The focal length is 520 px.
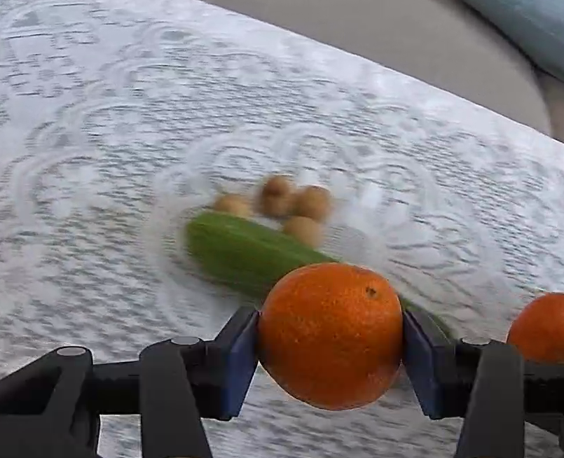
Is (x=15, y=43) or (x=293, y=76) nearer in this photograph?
(x=15, y=43)

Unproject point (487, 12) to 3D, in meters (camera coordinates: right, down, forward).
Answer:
(0.321, -0.342, 0.729)

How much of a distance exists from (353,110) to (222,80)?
0.401ft

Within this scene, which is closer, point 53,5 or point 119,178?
point 119,178

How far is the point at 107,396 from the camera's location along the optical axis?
9.4 cm

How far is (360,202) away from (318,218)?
2.15 inches

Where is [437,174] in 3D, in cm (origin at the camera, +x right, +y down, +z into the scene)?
(13.3, -4.7, 43.3)

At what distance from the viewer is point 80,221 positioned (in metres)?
0.30

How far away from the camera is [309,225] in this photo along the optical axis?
0.32m

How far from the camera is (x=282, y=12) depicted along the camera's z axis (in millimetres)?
581

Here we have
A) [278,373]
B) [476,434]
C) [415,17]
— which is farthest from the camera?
[415,17]

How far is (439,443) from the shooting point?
0.26m

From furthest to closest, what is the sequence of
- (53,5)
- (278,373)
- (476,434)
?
(53,5) > (278,373) > (476,434)

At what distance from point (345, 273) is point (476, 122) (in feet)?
1.45

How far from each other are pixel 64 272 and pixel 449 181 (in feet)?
1.04

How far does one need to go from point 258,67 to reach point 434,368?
16.15 inches

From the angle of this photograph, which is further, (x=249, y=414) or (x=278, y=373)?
(x=249, y=414)

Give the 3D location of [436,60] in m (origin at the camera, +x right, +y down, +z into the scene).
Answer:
(0.189, -0.209, 0.605)

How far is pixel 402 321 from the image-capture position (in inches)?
5.44

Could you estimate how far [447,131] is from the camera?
49.1cm

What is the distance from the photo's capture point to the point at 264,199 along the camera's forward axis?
335 millimetres

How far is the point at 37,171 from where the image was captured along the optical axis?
12.21 inches

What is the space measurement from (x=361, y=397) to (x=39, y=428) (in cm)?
9.0
